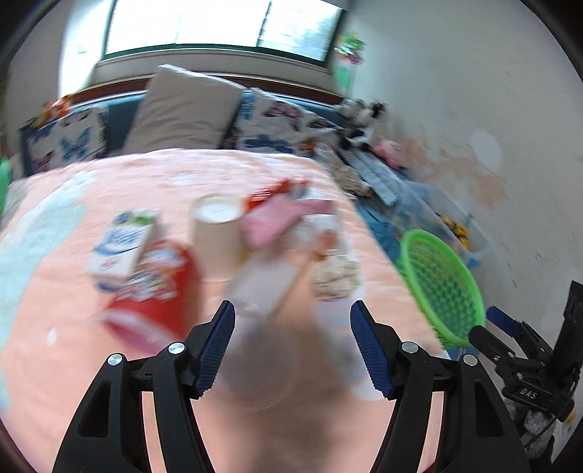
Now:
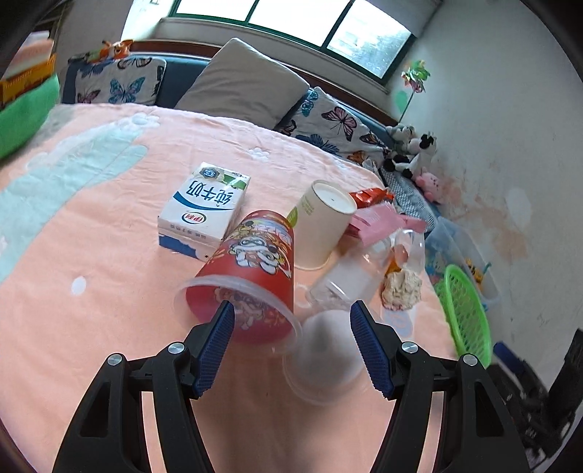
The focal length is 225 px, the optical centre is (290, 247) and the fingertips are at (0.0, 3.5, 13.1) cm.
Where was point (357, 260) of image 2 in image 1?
[281, 257]
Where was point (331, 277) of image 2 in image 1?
[245, 282]
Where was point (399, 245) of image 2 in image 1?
[322, 231]
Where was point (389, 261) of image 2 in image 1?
[314, 250]
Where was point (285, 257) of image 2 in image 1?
[166, 281]
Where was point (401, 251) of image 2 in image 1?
[323, 237]
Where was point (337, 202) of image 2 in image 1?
[222, 212]
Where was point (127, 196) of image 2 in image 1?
[74, 255]
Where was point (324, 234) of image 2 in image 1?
[224, 244]
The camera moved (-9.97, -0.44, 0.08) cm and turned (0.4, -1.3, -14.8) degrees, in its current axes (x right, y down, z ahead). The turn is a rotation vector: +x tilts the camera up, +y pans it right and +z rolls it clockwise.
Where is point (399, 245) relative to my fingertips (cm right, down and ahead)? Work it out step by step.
In image 1: (322, 231)
Lens distortion: too large to triangulate
Depth by eye ≈ 25.6 cm
Right of the camera ≈ 13.5 cm
Down from the camera ≈ -0.3 cm
Offset = (right, down, depth) − fingertips = (13.5, -0.3, 25.6) − (0.0, 3.5, 13.1) = (13.5, -3.8, 12.5) cm
Between the fingers? no
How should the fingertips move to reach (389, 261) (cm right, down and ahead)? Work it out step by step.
In image 1: (314, 250)
Lens distortion: too large to triangulate
Depth by eye ≈ 27.1 cm
Right of the camera ≈ 12.8 cm
Down from the camera ≈ 1.8 cm
Offset = (right, down, depth) − fingertips = (12.8, 1.8, 27.1) − (0.0, 3.5, 13.1) = (12.8, -1.7, 14.0) cm
Between the fingers? no
